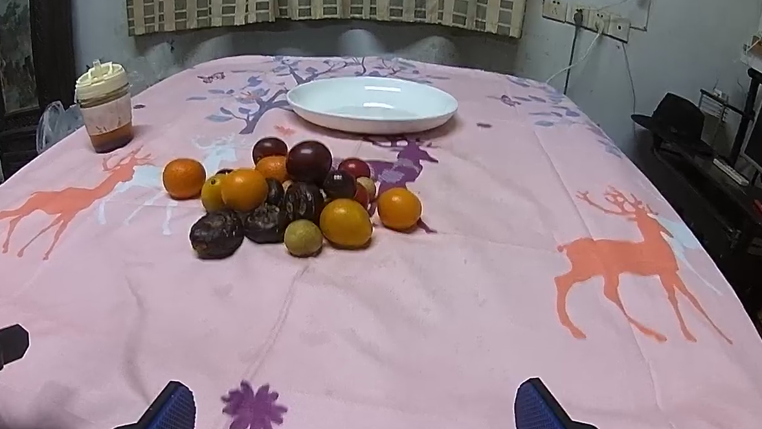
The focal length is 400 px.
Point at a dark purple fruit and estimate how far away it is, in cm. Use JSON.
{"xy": [309, 162], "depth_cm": 33.9}
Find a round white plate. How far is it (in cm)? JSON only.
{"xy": [352, 104], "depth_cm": 60.8}
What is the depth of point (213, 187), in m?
0.326
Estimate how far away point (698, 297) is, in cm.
26.0
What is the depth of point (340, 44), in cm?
122.2
